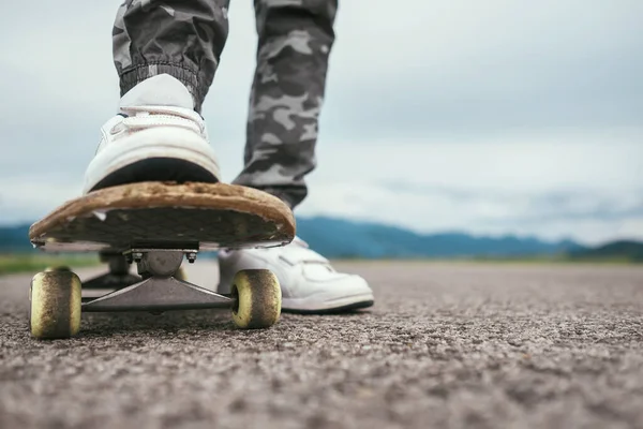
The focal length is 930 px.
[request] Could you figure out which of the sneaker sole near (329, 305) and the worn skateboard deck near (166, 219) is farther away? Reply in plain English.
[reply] The sneaker sole, I'd say.
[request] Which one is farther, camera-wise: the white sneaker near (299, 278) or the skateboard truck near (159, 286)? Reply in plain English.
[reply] The white sneaker is farther.
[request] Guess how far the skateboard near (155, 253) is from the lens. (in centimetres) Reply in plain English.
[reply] It's 84.0 cm away.
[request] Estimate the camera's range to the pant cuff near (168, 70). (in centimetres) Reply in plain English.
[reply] Approximately 84.0 cm.
